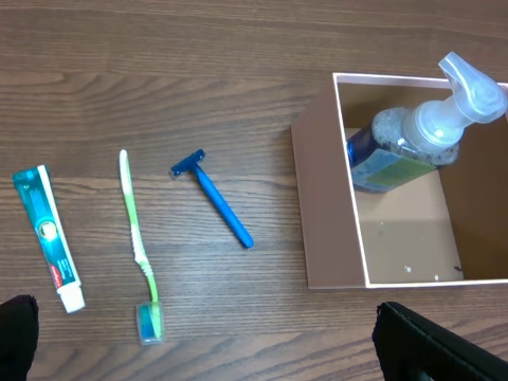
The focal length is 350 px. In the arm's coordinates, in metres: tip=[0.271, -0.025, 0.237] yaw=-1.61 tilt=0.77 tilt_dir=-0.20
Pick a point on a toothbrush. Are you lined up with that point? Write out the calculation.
Toothbrush: pixel (126, 178)
Where the gripper would land if lowered straight down: (167, 302)
Error right in the image ~ -0.047 m
Error up in the image ~ 0.120 m
Image right, in the arm's axes = (cos(yaw), sin(yaw)) = (cos(-1.61), sin(-1.61)) = (-0.039, -0.999)
Image up, in the arm's axes = (-sin(yaw), cos(yaw)) = (0.999, -0.039)
Move = error right * image right + error up * image up = -0.047 * (-0.039, -0.999) + 0.120 * (0.999, -0.039) = (0.122, 0.042) m
Target = tip + move = (0.271, -0.025) + (0.122, 0.042) = (0.393, 0.017) m
Distance to move = sqrt(0.122**2 + 0.042**2) = 0.129 m
Lined up (within 0.02 m)? 0.129 >= 0.02, so no
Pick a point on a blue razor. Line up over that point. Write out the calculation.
Blue razor: pixel (187, 164)
Where the gripper would land if lowered straight down: (167, 302)
Error right in the image ~ 0.015 m
Error up in the image ~ 0.137 m
Image right, in the arm's axes = (cos(yaw), sin(yaw)) = (cos(-1.61), sin(-1.61)) = (-0.039, -0.999)
Image up, in the arm's axes = (-sin(yaw), cos(yaw)) = (0.999, -0.039)
Move = error right * image right + error up * image up = 0.015 * (-0.039, -0.999) + 0.137 * (0.999, -0.039) = (0.136, -0.020) m
Target = tip + move = (0.271, -0.025) + (0.136, -0.020) = (0.407, -0.045) m
Distance to move = sqrt(0.136**2 + (-0.020)**2) = 0.137 m
Lined up before moving (within 0.02 m)? 0.137 >= 0.02, so no
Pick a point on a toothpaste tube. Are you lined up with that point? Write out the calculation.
Toothpaste tube: pixel (32, 179)
Where the gripper would land if lowered straight down: (167, 302)
Error right in the image ~ -0.137 m
Error up in the image ~ 0.114 m
Image right, in the arm's axes = (cos(yaw), sin(yaw)) = (cos(-1.61), sin(-1.61)) = (-0.039, -0.999)
Image up, in the arm's axes = (-sin(yaw), cos(yaw)) = (0.999, -0.039)
Move = error right * image right + error up * image up = -0.137 * (-0.039, -0.999) + 0.114 * (0.999, -0.039) = (0.119, 0.132) m
Target = tip + move = (0.271, -0.025) + (0.119, 0.132) = (0.390, 0.107) m
Distance to move = sqrt(0.119**2 + 0.132**2) = 0.178 m
Lined up (within 0.02 m)? 0.178 >= 0.02, so no
